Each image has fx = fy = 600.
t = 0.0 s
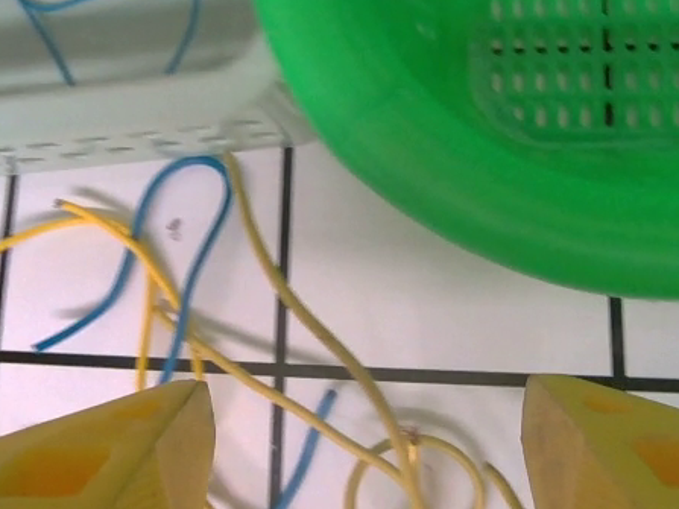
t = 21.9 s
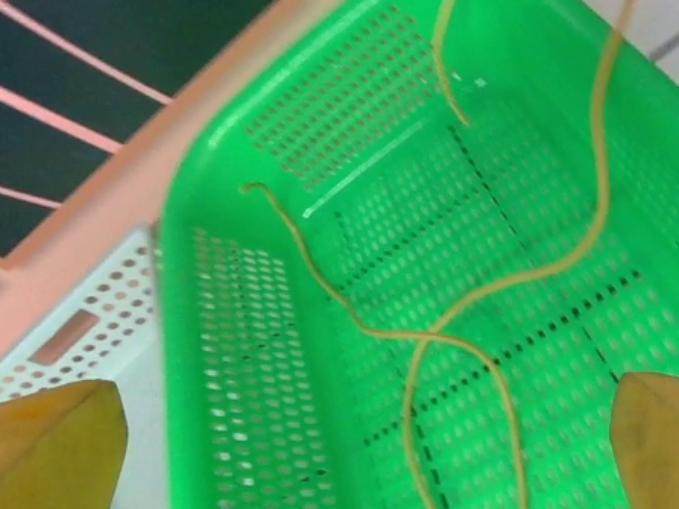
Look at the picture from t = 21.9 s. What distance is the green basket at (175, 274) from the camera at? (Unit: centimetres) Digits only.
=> 35.1
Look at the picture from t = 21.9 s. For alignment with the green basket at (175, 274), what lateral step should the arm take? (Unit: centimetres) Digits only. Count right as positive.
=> -10.7
